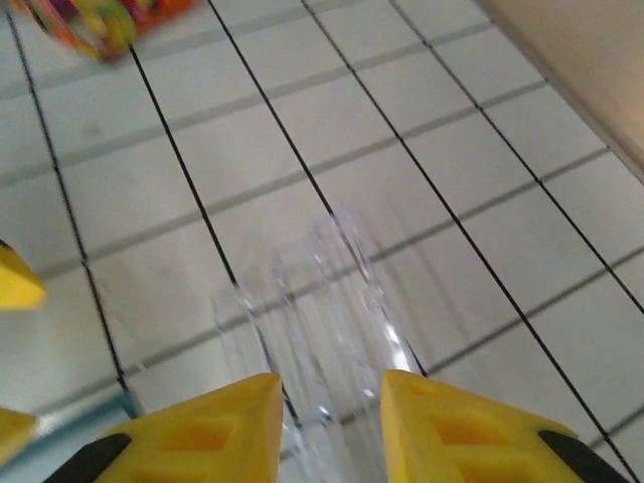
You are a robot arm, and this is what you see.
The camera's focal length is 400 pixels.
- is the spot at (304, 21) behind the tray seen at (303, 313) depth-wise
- Yes
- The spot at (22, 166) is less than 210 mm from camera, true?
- No
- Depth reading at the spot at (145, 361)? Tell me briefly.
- It's 288 mm away.
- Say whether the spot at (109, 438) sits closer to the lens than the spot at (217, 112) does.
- Yes
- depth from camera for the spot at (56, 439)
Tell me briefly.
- Around 261 mm.
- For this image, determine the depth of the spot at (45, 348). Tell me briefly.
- Approximately 286 mm.
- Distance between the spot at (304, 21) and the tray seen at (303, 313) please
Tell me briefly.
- Estimated: 335 mm.
